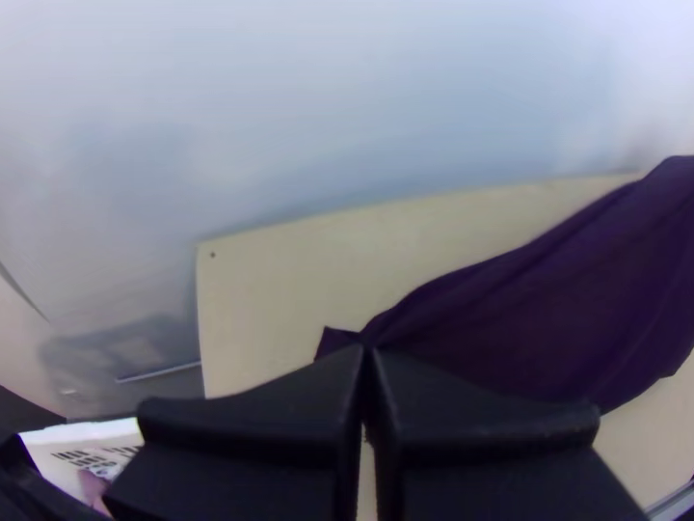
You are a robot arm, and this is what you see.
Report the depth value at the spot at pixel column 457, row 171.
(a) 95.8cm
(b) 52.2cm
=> b
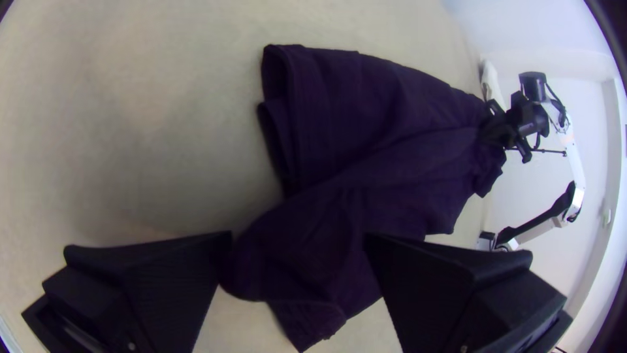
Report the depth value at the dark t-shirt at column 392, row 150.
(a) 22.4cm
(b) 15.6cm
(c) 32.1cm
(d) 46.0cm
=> b
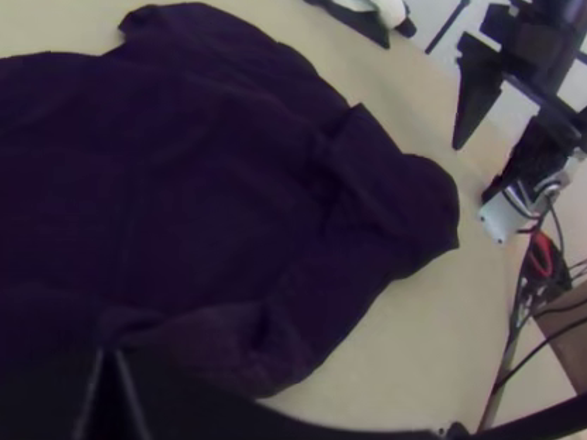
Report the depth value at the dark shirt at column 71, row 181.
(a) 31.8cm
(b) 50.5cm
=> a
